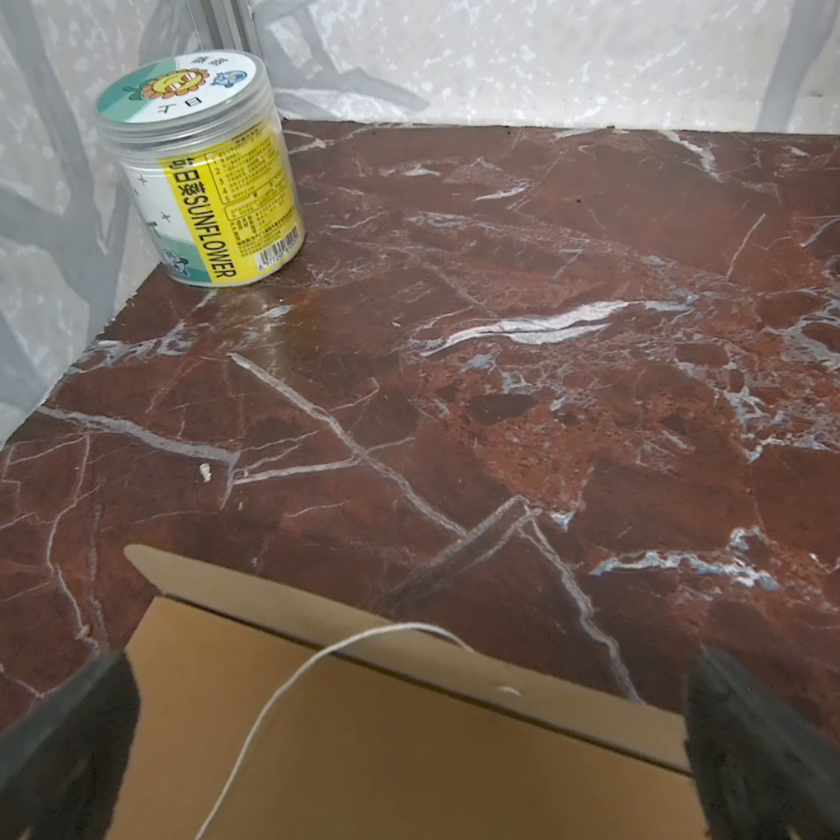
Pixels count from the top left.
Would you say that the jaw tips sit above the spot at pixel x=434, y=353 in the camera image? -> no
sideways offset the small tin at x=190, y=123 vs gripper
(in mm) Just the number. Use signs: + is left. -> 92
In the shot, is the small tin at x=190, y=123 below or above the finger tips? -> above
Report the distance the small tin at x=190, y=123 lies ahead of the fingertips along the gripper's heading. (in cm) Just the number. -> 19.6
